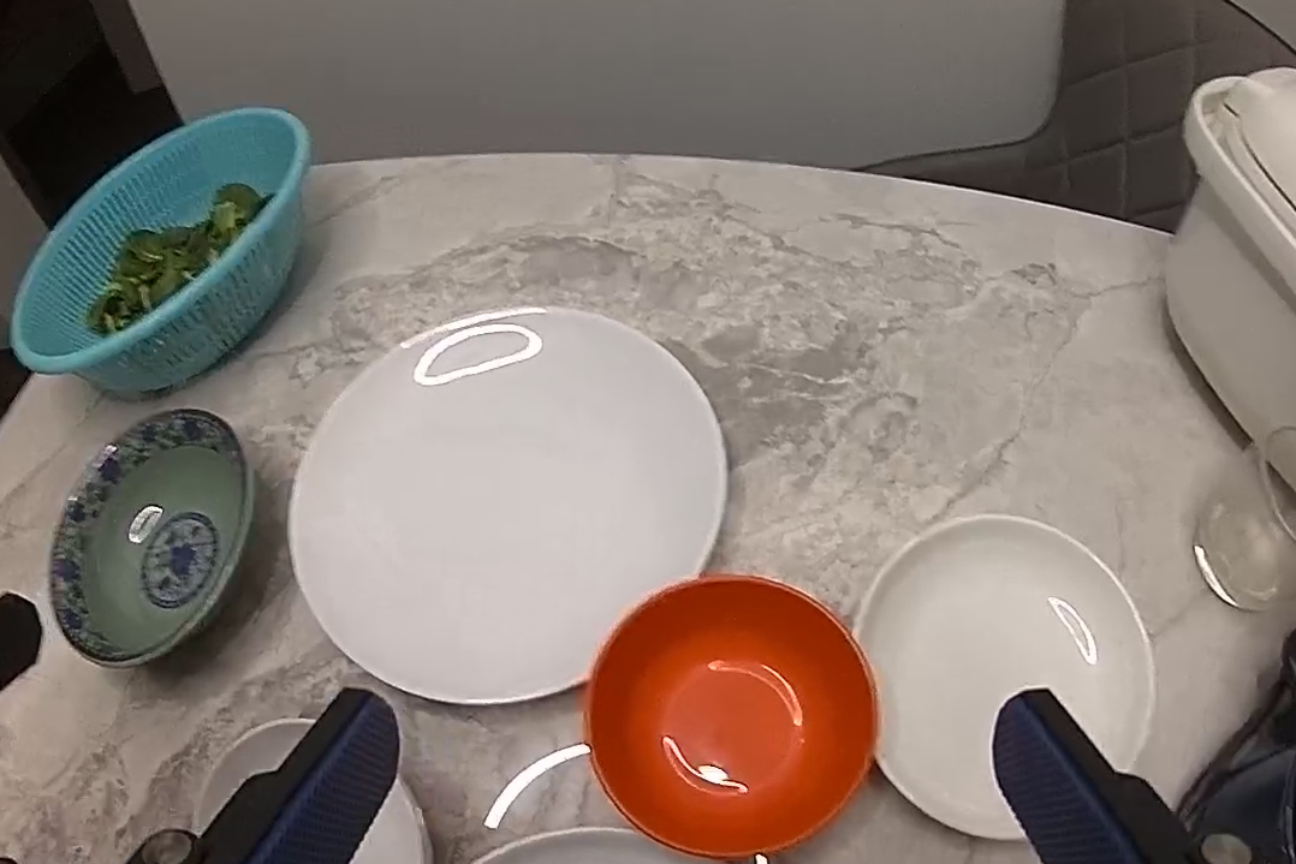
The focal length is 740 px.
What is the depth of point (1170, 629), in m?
0.33
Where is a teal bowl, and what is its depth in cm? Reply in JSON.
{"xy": [153, 524], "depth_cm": 34.2}
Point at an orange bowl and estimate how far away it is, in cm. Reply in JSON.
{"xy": [727, 697], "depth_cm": 30.1}
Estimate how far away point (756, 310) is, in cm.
42.7
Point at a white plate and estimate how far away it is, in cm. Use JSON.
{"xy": [513, 475], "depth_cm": 37.3}
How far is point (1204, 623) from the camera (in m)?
0.33
